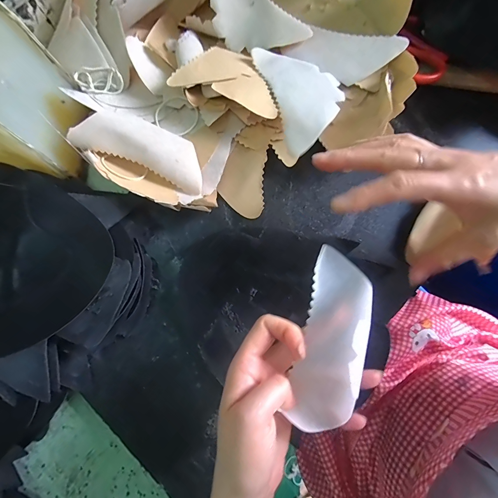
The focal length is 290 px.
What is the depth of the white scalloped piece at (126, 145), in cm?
31.6
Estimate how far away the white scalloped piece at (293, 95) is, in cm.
30.7
